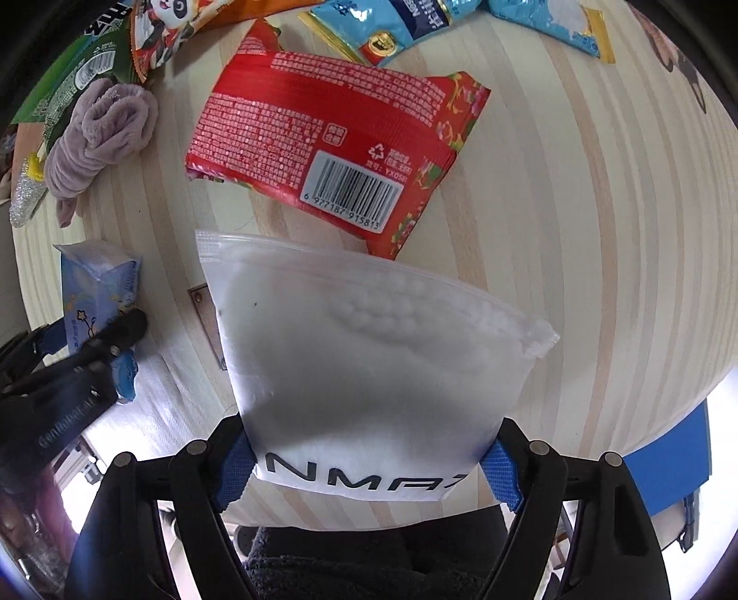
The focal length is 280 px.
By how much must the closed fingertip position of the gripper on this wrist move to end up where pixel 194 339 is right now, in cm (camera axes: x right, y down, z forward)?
(-11.4, -1.6, 3.3)

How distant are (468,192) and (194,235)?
0.149m

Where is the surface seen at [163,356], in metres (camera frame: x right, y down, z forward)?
(-0.151, 0.035, 0.170)

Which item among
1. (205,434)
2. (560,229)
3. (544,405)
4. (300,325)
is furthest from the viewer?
(205,434)

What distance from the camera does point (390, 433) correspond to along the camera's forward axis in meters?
0.085

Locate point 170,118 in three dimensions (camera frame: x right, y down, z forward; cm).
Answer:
(-12.3, -12.0, 11.6)

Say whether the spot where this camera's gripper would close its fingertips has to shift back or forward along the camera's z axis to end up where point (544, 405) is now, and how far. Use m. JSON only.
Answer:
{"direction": "forward", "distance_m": 0.027}

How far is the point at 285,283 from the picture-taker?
0.077 metres

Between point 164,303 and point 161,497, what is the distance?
0.449 ft

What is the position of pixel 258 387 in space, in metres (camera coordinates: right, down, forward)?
(-0.034, 0.025, 0.083)

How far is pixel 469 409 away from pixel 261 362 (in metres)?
0.067

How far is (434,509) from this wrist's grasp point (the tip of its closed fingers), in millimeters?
185

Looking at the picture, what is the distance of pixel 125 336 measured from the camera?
137 millimetres

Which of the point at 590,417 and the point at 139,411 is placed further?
the point at 139,411

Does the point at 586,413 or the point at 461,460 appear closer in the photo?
the point at 461,460

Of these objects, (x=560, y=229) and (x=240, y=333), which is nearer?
(x=240, y=333)

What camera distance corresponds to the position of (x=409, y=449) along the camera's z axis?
0.086 metres

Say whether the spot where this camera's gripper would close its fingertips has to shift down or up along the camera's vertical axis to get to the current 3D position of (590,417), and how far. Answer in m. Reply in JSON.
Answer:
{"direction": "down", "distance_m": 0.047}

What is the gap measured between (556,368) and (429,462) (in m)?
0.115

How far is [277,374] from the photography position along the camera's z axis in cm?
8.1

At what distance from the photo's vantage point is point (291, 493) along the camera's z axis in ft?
0.711

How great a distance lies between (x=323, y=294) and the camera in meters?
0.078

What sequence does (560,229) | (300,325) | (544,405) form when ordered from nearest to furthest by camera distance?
(300,325), (560,229), (544,405)

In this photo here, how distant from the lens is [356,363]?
8.0 centimetres

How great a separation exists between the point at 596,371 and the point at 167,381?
317 millimetres

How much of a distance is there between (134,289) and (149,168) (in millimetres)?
83

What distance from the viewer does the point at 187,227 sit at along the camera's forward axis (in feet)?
0.453
